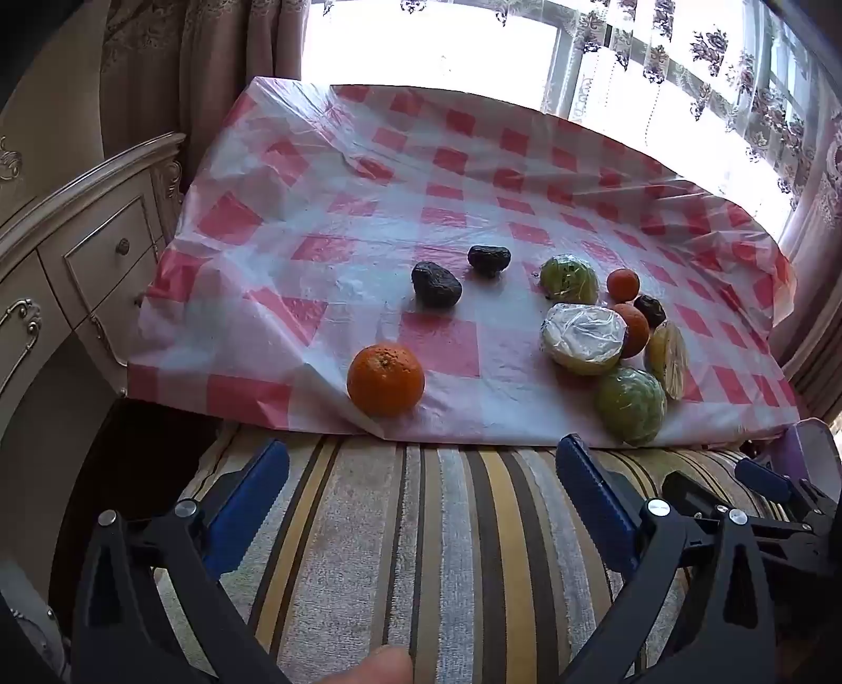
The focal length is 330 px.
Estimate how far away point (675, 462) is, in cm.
16.7
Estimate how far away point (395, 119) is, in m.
0.494
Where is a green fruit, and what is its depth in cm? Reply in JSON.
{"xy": [630, 395], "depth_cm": 17.4}
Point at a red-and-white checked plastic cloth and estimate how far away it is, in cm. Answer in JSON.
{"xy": [314, 205], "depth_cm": 35.1}
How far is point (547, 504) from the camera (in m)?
0.130
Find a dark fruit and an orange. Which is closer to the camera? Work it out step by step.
Dark fruit: pixel (437, 288), depth ≈ 23.3 cm
Orange: pixel (384, 376), depth ≈ 16.1 cm
Compare the depths: 16.1 < 23.3
Closer to the camera: orange
